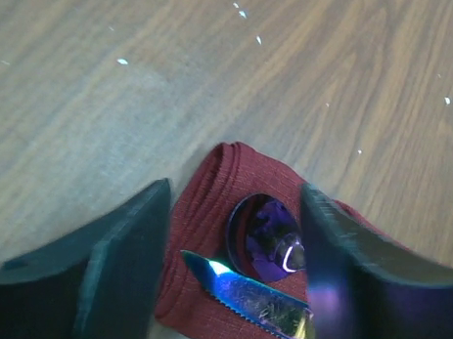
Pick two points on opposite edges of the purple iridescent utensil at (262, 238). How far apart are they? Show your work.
Actual size ≈ 4.1 cm
Edge pixels: (254, 194), (271, 281)
Size in pixels = √((271 − 254)² + (281 − 194)²) = 89 px
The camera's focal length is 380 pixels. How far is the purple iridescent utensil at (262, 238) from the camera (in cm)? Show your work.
Depth = focal length × actual size ÷ size in pixels = 380 × 4.1 ÷ 89 = 17.5 cm
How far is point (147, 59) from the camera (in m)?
0.208
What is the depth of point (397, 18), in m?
0.305
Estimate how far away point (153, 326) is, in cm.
17.4
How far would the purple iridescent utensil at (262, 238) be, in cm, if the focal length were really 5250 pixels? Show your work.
Depth = focal length × actual size ÷ size in pixels = 5250 × 4.1 ÷ 89 = 241.9 cm
